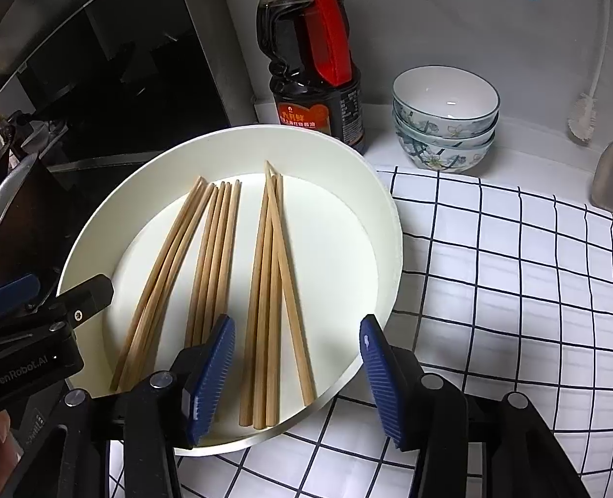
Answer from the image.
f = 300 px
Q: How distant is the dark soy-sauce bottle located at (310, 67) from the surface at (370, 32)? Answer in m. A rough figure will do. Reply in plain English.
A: The real-world distance between the surface at (370, 32) and the dark soy-sauce bottle located at (310, 67) is approximately 0.11 m.
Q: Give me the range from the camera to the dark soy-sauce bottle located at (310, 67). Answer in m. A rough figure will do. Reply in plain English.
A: The dark soy-sauce bottle located at (310, 67) lies at roughly 0.27 m from the camera.
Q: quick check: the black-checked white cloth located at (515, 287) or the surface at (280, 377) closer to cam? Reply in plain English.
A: Out of the black-checked white cloth located at (515, 287) and the surface at (280, 377), closest to the camera is the surface at (280, 377).
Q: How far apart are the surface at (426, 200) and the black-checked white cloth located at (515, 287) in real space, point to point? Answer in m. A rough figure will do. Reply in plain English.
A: The segment joining the surface at (426, 200) and the black-checked white cloth located at (515, 287) has a length of 0.12 m.
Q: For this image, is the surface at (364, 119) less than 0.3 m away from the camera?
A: no
